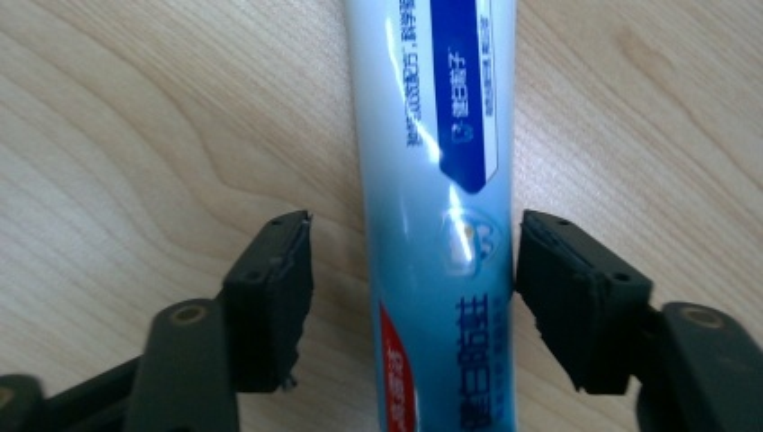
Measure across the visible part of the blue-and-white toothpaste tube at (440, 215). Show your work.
True size ~ 3.5 cm
Edge pixels: (367, 216), (511, 215)
Apparent size = sqrt((511 - 367)**2 + (216 - 215)**2) = 144 px
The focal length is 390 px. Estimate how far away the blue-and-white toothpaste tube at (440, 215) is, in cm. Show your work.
Distance from the camera = focal length * true size / apparent size = 390 * 3.5 / 144 = 9.5 cm
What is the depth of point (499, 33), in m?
0.091
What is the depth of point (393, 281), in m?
0.095
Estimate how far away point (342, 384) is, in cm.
12.8
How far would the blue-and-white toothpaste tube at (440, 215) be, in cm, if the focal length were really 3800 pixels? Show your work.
Distance from the camera = focal length * true size / apparent size = 3800 * 3.5 / 144 = 92.4 cm
